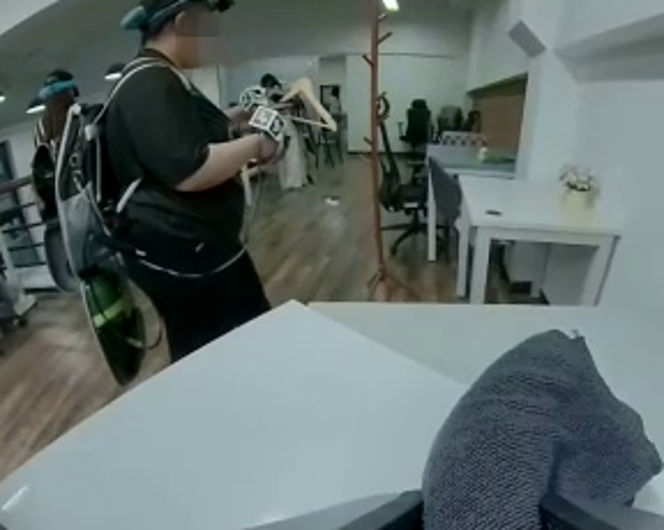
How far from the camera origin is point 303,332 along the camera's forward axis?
228 mm

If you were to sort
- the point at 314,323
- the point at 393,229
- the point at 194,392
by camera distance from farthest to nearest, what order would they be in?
the point at 393,229
the point at 314,323
the point at 194,392

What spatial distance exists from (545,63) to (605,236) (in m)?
1.049

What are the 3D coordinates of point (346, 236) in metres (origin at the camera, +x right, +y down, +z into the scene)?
(0.125, -0.252, 3.173)

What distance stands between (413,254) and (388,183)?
0.576 m

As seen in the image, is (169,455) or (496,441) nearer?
(496,441)

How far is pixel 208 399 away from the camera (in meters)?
0.186

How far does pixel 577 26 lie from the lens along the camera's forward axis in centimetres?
114.6

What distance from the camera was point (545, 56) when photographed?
1.467 meters

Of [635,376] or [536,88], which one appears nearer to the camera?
[635,376]

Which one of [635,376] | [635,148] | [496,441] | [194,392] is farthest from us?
[635,148]

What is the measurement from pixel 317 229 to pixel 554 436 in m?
3.337

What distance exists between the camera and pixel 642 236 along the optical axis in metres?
0.868

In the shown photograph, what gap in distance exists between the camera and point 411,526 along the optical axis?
0.080 meters

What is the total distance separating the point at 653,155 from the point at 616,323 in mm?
731

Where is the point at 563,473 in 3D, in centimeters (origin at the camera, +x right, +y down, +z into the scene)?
(6.9, 6.7, 8.0)

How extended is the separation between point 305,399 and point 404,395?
0.050 meters

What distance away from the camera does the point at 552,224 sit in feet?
3.554

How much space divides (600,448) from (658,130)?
4.158ft

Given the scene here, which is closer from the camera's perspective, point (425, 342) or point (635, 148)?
point (425, 342)

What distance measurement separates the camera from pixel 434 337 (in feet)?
1.980

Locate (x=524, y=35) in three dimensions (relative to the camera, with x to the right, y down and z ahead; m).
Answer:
(0.890, -1.286, 1.554)

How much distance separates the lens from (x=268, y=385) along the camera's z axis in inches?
7.40
